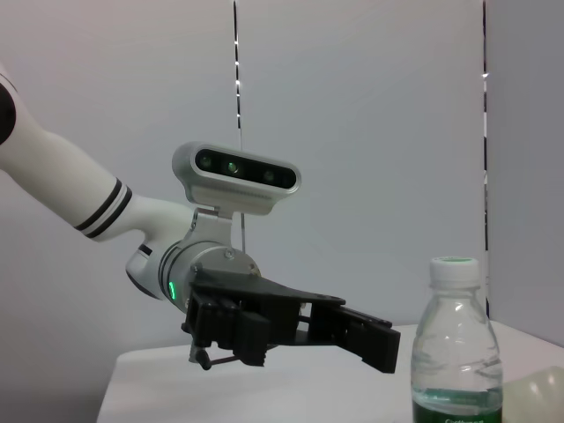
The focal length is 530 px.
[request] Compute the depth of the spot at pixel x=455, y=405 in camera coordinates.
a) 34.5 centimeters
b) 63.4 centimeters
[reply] a
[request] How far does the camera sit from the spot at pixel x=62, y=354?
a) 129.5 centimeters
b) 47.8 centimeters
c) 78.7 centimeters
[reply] c
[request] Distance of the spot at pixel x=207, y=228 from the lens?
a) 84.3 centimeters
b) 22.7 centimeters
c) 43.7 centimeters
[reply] c
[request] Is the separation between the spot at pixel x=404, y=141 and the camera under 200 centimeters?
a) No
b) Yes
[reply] b
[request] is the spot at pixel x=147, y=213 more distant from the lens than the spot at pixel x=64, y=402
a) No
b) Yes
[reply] a
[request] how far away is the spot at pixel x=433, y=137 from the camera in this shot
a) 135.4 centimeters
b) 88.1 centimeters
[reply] b
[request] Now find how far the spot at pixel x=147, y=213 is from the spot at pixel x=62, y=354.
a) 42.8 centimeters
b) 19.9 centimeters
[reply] a
